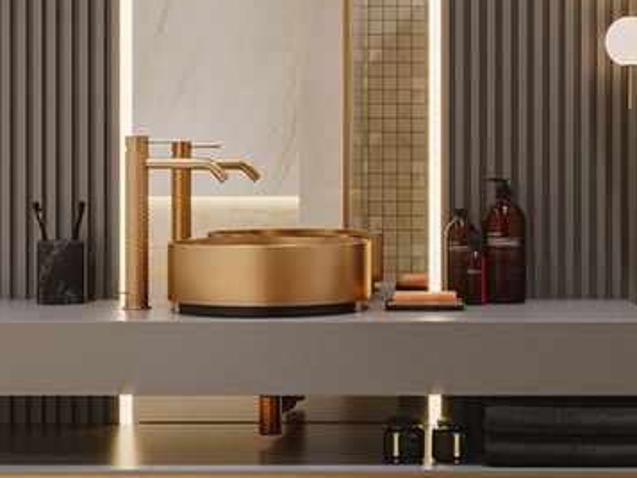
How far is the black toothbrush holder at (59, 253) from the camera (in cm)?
317.8
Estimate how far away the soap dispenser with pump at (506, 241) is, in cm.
324.0
